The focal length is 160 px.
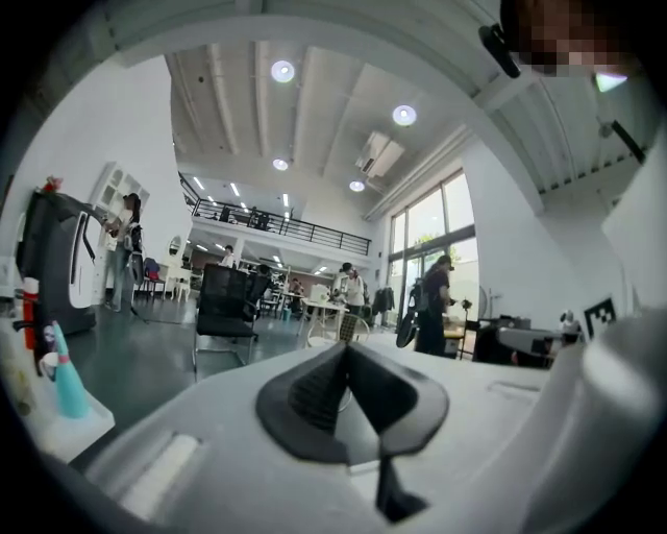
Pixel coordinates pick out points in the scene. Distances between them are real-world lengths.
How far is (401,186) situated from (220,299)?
524.9 centimetres

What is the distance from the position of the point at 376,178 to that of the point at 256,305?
5.650 meters

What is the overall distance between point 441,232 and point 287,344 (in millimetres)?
4218

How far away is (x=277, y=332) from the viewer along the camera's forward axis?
8.540 ft

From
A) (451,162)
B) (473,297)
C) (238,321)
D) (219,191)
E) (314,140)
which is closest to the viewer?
(238,321)

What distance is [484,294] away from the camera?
2.089 meters

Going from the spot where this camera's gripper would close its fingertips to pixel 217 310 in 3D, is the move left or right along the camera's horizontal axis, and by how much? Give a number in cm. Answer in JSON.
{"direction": "left", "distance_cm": 121.7}

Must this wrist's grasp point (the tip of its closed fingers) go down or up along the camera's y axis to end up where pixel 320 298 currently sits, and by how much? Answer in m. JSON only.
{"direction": "down", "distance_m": 0.443}

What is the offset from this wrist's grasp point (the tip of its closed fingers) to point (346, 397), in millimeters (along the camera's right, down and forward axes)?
(51, 1107, 1017)

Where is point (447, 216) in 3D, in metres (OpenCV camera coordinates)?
(2.699, -1.208, 3.401)

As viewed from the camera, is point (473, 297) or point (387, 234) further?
point (387, 234)

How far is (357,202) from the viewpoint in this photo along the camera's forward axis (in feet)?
21.746

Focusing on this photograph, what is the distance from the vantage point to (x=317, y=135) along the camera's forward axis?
4.268 meters

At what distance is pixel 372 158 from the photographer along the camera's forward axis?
365.9 centimetres

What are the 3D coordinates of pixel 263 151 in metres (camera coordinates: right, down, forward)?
(-2.885, -4.264, 4.844)

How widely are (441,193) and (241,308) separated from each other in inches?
196.31

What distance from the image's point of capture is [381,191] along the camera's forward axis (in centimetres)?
538.7

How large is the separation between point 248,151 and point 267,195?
1999mm

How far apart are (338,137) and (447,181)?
3515 mm

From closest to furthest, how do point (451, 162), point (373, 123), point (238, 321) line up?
point (238, 321), point (451, 162), point (373, 123)

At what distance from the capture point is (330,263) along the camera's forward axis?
6691mm

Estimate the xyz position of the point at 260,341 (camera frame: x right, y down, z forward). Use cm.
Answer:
(-114.5, 111.0, 199.2)

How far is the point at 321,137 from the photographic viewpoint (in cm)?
434.2

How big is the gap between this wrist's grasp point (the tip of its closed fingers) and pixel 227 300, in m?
1.753

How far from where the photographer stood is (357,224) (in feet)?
21.524

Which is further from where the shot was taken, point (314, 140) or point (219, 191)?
point (219, 191)

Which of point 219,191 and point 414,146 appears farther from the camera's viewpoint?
point 219,191
